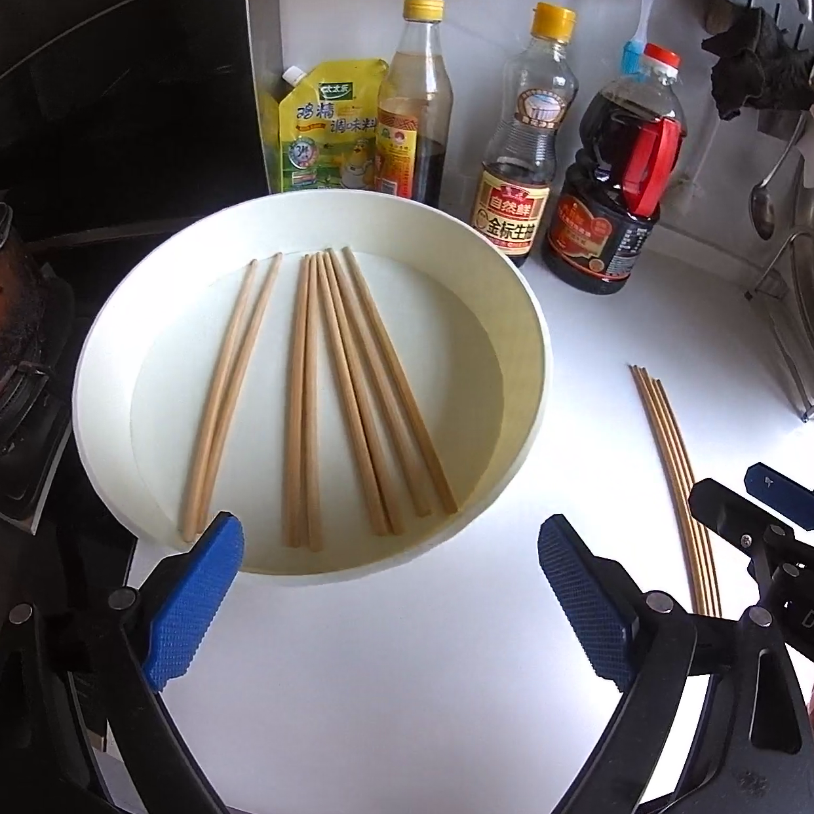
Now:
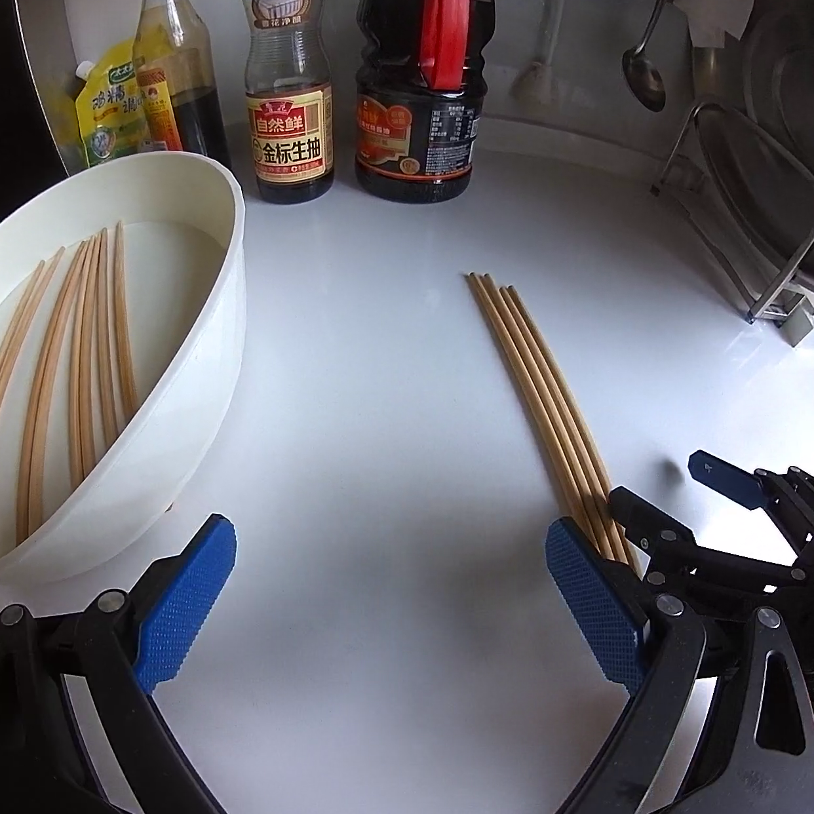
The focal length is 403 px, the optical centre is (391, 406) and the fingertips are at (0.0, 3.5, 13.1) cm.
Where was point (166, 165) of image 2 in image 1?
[421, 216]
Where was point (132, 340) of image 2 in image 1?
[404, 372]
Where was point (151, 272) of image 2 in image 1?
[403, 311]
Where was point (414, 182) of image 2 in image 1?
[592, 276]
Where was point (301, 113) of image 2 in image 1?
[531, 203]
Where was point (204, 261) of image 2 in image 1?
[456, 318]
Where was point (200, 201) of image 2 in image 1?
[452, 260]
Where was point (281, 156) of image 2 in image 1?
[503, 232]
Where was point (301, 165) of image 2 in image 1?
[516, 243]
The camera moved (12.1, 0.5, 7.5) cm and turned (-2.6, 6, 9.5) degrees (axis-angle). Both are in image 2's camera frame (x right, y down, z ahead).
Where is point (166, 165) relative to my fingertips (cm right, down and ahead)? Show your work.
Match in image 1: (421, 216)
Lens distortion: too large to triangulate
Depth ~ 20.4 cm
Right of the camera ~ -15.2 cm
Down from the camera ~ -16.3 cm
Offset = (right, down, depth) - fingertips = (-15.2, -16.3, 20.4) - (0.0, 3.5, 13.1) = (-15.2, -19.8, 7.3) cm
Between the fingers? no
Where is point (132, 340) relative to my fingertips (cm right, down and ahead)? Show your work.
Match in image 1: (404, 372)
Lens distortion: too large to triangulate
Depth ~ 19.0 cm
Right of the camera ~ -14.5 cm
Down from the camera ~ -3.7 cm
Offset = (right, down, depth) - fingertips = (-14.5, -3.7, 19.0) - (0.0, 3.5, 13.1) = (-14.5, -7.2, 5.9) cm
Between the fingers? no
